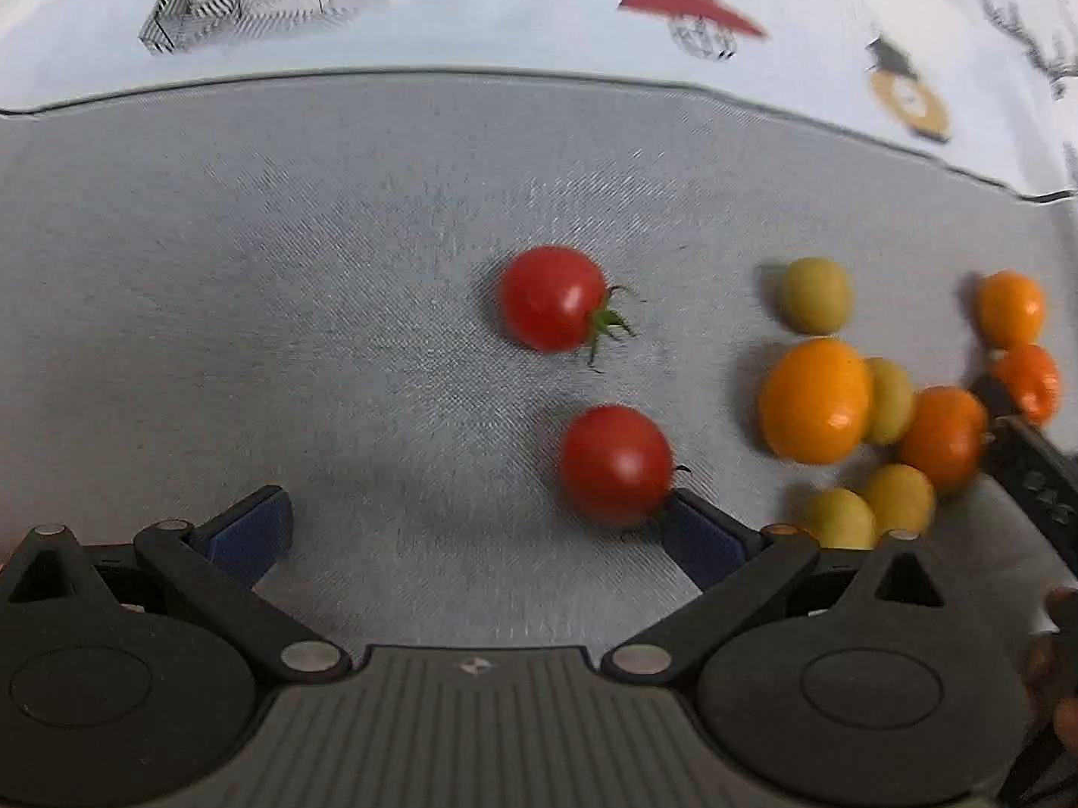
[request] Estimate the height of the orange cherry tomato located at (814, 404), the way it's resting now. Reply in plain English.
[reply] The orange cherry tomato located at (814, 404) stands 0.027 m high.
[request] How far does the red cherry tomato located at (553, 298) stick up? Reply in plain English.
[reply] The red cherry tomato located at (553, 298) rises 0.020 m from the work surface.
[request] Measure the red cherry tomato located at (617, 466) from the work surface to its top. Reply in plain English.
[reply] In this pose, the height of the red cherry tomato located at (617, 466) is 0.020 m.
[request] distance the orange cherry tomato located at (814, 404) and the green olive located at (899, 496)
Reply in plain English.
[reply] The segment joining the orange cherry tomato located at (814, 404) and the green olive located at (899, 496) has a length of 0.047 m.
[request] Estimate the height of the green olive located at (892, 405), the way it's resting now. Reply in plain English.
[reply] The green olive located at (892, 405) stands 0.020 m high.
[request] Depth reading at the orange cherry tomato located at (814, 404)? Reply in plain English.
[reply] The orange cherry tomato located at (814, 404) is at a depth of 0.143 m.
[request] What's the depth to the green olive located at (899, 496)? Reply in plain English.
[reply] From where the picture was taken, the green olive located at (899, 496) is about 0.138 m away.
